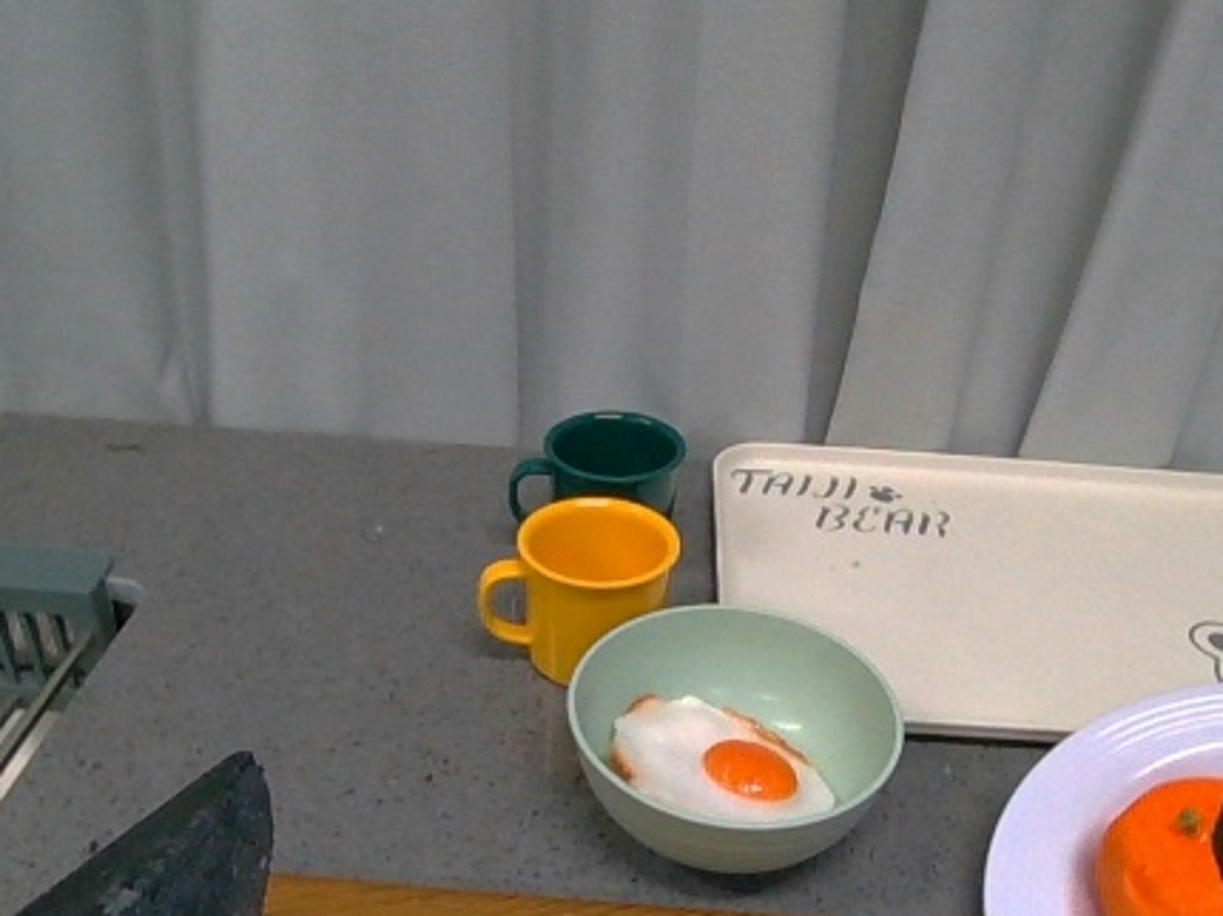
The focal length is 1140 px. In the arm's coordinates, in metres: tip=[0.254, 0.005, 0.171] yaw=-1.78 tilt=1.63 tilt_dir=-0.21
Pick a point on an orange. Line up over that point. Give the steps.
Orange: pixel (1170, 880)
Going straight down, the gripper lands: below the image
Error right in the image ≈ 0.190 m
Error up in the image ≈ 0.232 m
Image right, in the arm's axes = (cos(yaw), sin(yaw)) = (cos(-1.78), sin(-1.78)) = (-0.208, -0.978)
Image up, in the arm's axes = (-sin(yaw), cos(yaw)) = (0.978, -0.208)
Move = error right * image right + error up * image up = 0.190 * (-0.208, -0.978) + 0.232 * (0.978, -0.208) = (0.187, -0.234) m
Target = tip + move = (0.254, 0.005) + (0.187, -0.234) = (0.441, -0.229) m
Length of the move = sqrt(0.187^2 + (-0.234)^2) = 0.300 m
Lined up already (within 0.02 m)? 0.300 >= 0.02, so no
